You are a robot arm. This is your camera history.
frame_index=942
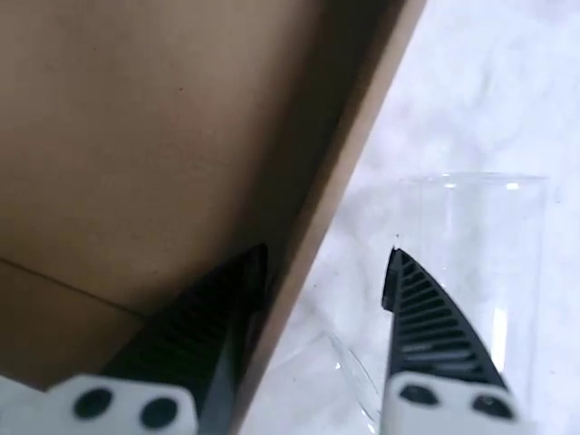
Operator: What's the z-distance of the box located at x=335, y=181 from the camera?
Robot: 4.0 inches
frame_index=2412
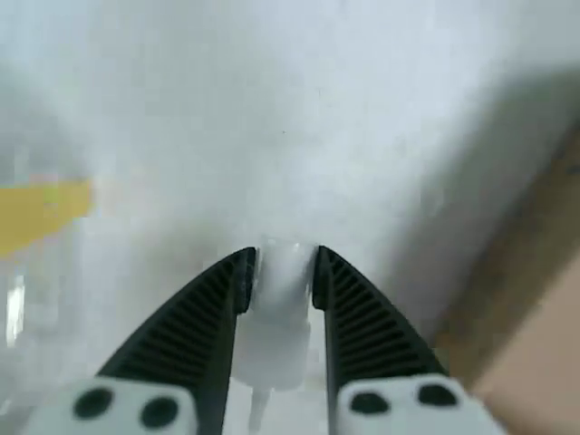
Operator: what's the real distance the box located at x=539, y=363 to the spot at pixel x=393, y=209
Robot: 3.5 inches
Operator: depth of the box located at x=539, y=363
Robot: 6.8 inches
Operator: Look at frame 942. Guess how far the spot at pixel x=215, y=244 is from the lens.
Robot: 5.8 inches
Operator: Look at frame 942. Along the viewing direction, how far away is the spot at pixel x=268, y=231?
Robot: 5.8 inches
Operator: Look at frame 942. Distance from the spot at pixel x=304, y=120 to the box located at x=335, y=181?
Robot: 1.8 inches
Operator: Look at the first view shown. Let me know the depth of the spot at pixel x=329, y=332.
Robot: 6.1 inches
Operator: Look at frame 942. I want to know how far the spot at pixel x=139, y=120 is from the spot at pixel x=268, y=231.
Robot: 2.3 inches
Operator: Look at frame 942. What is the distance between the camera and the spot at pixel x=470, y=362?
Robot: 3.4 inches
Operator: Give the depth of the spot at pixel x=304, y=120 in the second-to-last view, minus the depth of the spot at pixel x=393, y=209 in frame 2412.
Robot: -1.3 inches
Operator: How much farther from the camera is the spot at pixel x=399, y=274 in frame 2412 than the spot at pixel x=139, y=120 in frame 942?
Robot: 1.4 inches
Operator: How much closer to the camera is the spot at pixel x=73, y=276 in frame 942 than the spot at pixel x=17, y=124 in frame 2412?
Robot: 1.8 inches
